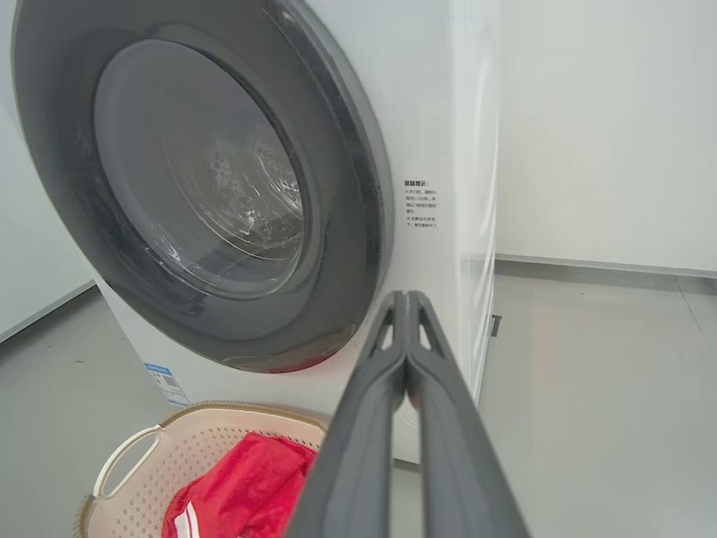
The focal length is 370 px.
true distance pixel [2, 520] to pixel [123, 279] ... 48 centimetres
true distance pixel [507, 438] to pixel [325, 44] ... 61 centimetres
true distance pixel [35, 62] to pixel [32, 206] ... 80 centimetres
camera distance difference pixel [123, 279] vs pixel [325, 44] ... 26 centimetres
